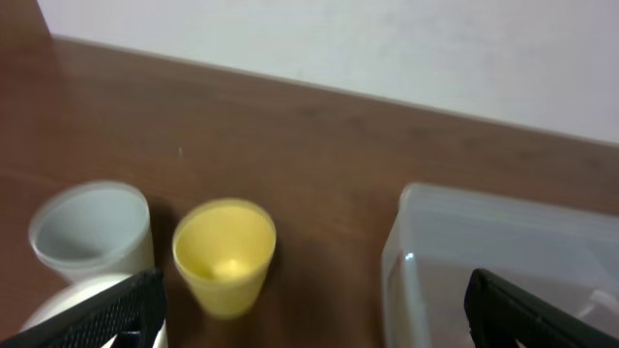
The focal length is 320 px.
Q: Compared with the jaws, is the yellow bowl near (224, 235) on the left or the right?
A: left
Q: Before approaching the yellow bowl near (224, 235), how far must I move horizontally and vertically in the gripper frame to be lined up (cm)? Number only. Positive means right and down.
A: (-7.8, 10.2)
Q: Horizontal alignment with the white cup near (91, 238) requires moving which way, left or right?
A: left
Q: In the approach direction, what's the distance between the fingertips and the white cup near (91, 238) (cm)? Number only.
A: 15.8
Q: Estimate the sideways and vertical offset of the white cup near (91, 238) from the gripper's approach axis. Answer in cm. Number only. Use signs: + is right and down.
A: (-20.0, 10.4)
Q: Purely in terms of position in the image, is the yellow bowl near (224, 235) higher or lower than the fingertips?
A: higher
